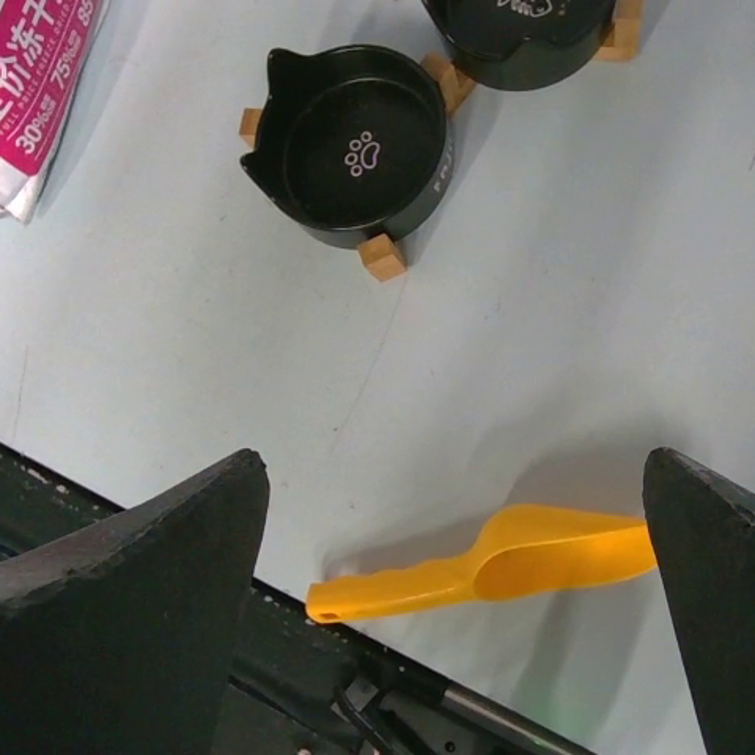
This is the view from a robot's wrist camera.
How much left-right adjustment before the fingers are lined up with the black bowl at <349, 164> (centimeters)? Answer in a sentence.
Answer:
For the fingers to line up with the black bowl at <349, 164>, the hand should shift 7 cm left.
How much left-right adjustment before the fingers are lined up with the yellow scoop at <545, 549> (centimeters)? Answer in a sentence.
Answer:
For the fingers to line up with the yellow scoop at <545, 549>, the hand should shift 5 cm right.
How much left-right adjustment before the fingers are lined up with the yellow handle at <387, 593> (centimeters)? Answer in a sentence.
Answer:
For the fingers to line up with the yellow handle at <387, 593>, the hand should shift 4 cm left.
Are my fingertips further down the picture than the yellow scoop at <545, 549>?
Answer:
No.
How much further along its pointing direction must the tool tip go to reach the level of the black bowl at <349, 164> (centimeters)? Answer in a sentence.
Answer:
The axial distance from the jaws to the black bowl at <349, 164> is 32 cm.
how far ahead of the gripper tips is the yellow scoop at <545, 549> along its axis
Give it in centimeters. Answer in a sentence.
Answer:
The approach-axis offset between the TCP and the yellow scoop at <545, 549> is 9 cm.
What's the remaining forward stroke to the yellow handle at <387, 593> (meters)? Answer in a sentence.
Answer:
The forward offset of the yellow handle at <387, 593> from the gripper's fingertips along the gripper's axis is 0.08 m.
